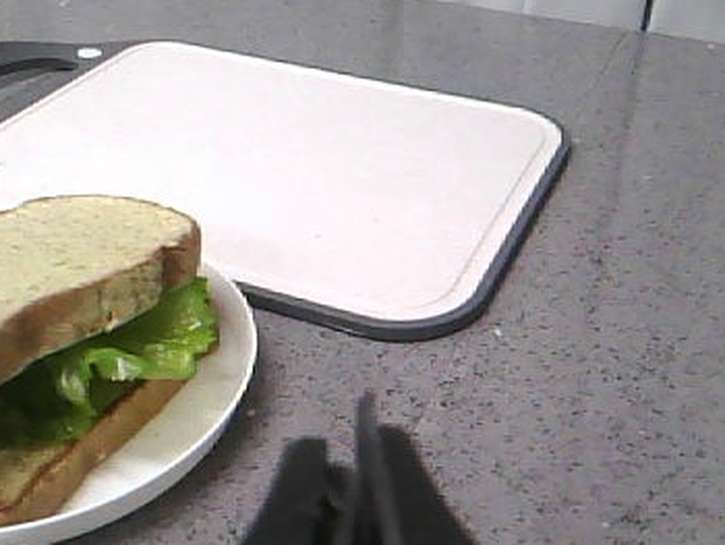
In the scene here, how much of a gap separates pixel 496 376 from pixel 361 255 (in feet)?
0.31

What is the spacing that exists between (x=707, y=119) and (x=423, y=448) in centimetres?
35.3

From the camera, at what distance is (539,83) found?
2.215 ft

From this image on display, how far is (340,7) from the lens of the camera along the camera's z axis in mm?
790

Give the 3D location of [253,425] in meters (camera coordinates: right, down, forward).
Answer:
(-0.042, 0.059, 0.394)

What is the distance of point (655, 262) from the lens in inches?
19.69

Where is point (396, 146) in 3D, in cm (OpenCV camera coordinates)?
(1.9, -7.2, 57.9)

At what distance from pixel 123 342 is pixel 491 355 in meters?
0.16

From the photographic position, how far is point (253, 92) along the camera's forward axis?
0.64m

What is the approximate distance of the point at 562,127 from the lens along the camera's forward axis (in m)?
0.61

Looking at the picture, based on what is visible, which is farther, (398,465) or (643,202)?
(643,202)

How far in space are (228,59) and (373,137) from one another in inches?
5.81

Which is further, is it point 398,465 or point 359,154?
point 359,154

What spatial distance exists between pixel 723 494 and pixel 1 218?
301 mm

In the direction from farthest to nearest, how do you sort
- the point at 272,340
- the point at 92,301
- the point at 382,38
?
the point at 382,38 > the point at 272,340 > the point at 92,301

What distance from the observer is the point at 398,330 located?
0.44m

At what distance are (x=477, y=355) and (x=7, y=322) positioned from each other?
0.20 m

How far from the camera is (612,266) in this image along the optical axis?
1.631ft

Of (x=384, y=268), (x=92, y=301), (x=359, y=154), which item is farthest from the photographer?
(x=359, y=154)

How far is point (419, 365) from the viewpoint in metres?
0.43

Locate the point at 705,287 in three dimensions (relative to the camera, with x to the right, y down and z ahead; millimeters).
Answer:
(160, 7, 484)

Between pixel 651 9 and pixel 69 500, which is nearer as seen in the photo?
pixel 69 500

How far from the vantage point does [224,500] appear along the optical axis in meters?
0.36
